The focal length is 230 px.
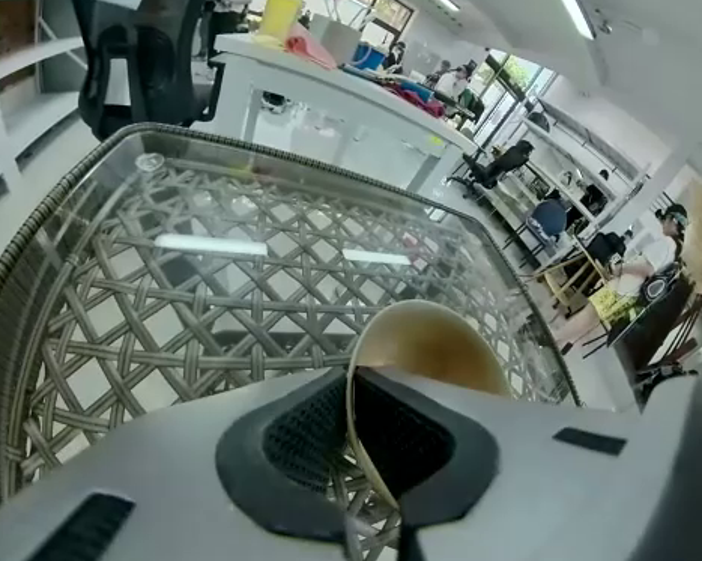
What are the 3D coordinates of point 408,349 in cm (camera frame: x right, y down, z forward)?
(3.8, 4.7, 14.8)

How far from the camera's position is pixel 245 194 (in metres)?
0.214

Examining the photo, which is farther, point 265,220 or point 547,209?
point 547,209

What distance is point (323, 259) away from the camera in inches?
8.37

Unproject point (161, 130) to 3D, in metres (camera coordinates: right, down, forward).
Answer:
(-0.233, -0.178, 0.191)

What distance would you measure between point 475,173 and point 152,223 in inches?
137.90

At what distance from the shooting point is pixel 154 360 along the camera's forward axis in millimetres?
110

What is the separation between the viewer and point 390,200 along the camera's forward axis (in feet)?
1.065

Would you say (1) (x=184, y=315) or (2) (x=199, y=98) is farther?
(2) (x=199, y=98)

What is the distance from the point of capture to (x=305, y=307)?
0.580ft

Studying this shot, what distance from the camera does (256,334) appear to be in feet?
0.489

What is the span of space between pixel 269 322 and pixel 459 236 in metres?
0.338

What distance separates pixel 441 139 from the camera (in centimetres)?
44.9

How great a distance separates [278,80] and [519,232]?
3.127 m

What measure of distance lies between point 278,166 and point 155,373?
25.2cm

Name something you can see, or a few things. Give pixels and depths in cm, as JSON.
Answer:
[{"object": "thin bowl wall", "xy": [426, 342], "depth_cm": 14.7}]

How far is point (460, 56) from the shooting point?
3.266m

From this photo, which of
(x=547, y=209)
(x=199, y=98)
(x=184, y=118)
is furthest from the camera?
(x=547, y=209)
